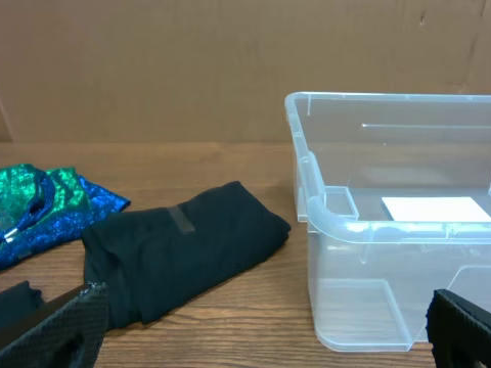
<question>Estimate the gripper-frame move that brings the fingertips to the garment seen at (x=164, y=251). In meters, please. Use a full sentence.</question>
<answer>It's 0.095 meters to the left, 0.121 meters down and 0.181 meters forward.</answer>
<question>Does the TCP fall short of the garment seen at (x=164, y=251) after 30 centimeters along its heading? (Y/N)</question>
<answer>N</answer>
